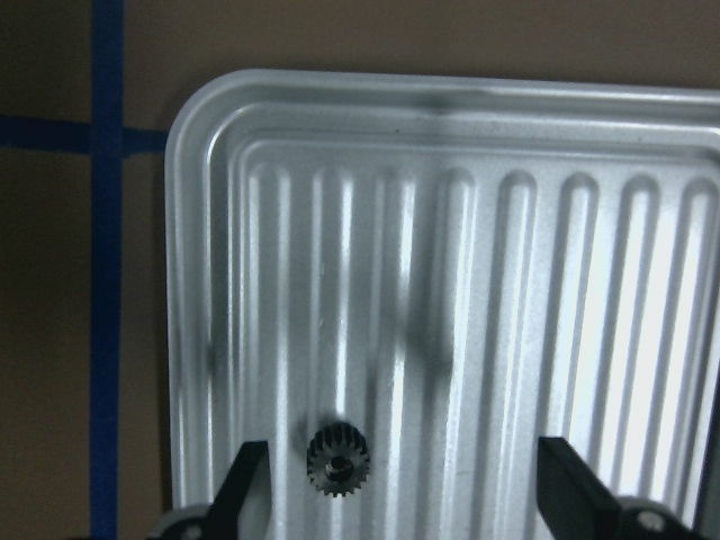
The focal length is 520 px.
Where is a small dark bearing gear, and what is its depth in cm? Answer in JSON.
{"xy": [339, 458], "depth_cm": 18.0}
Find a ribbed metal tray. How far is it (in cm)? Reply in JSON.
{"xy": [464, 269], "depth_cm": 17.8}
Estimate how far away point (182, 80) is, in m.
0.166
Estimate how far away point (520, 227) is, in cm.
17.6
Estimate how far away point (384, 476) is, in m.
0.192
